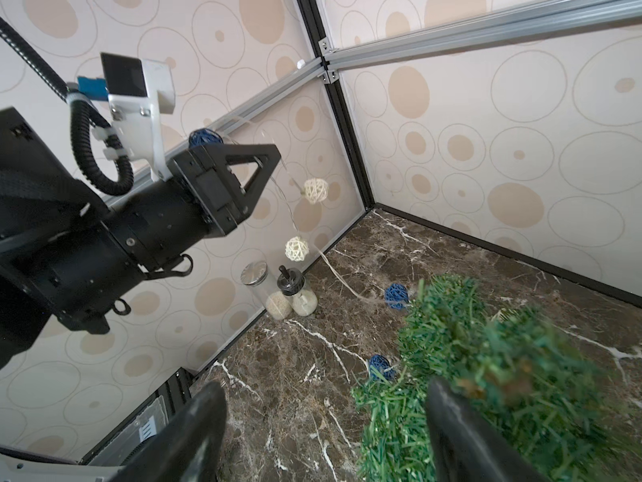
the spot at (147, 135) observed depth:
21.5cm
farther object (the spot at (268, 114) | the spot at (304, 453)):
the spot at (268, 114)
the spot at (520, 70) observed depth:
40.9cm
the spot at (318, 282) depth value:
75.1cm
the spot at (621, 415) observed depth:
36.7cm
